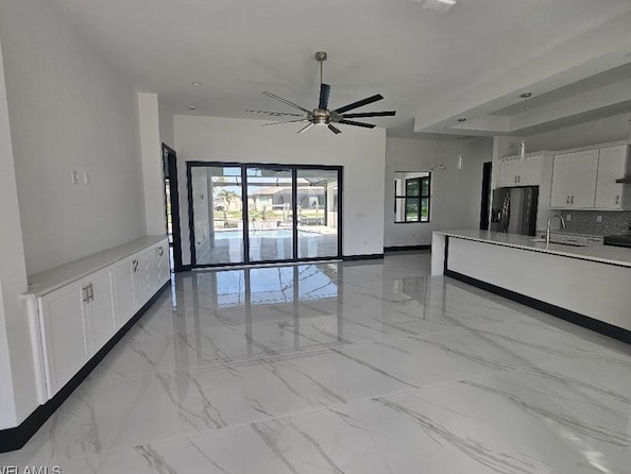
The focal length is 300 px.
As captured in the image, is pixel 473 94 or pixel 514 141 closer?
pixel 473 94

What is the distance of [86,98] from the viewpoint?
312cm

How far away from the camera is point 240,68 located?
3820 mm

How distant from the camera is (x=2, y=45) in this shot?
201 cm

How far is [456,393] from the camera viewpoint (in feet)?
7.26

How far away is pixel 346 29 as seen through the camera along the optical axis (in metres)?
2.93

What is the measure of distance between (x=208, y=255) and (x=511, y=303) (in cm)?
571

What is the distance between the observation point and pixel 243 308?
4.02 m

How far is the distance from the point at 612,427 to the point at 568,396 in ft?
0.99

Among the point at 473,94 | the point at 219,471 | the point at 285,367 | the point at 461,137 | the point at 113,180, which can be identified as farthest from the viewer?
the point at 461,137

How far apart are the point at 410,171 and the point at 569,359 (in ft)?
21.0

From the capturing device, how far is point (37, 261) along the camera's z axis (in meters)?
2.32

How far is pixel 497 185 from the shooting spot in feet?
21.6

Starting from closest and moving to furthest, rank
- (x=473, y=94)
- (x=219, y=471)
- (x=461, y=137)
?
(x=219, y=471) < (x=473, y=94) < (x=461, y=137)

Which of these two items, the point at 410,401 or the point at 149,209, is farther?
the point at 149,209

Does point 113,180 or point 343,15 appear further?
point 113,180

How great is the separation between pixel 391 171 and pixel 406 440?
23.9 ft

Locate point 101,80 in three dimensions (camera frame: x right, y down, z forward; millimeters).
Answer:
(-2514, -1848, 3481)

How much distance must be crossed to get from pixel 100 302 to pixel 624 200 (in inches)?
287

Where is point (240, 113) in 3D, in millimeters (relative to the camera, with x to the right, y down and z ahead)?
(-1468, -2443, 5794)

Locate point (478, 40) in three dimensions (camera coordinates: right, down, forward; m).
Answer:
(1.78, -2.14, 3.15)

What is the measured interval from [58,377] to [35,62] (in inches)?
94.6

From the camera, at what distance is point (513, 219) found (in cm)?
621
